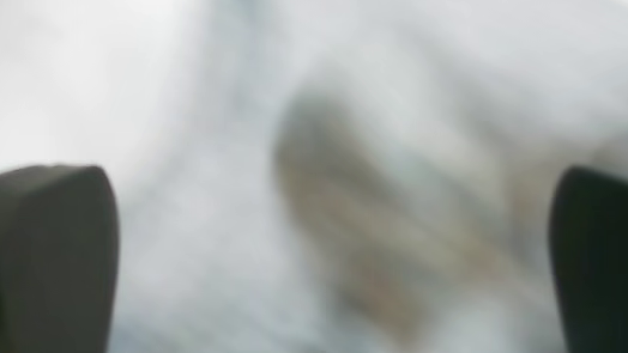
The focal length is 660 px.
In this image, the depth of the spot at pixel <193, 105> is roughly 9.7 inches.
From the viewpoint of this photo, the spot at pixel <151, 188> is 9.7 inches away.
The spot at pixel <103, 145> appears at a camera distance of 10.2 inches.
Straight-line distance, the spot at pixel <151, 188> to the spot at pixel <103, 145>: 1.2 inches.
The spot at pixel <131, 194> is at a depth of 9.8 inches.
